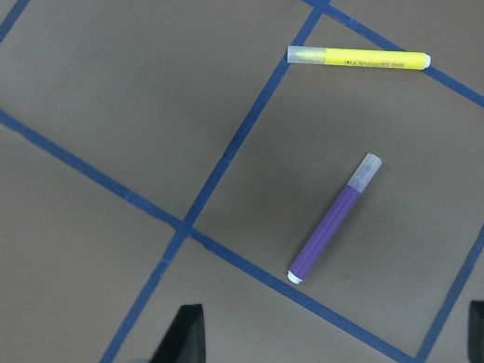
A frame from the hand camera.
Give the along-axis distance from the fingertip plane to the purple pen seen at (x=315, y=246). about 22 centimeters
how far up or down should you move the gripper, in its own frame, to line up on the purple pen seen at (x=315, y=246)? 5 centimeters down
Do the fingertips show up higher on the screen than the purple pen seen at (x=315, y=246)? no
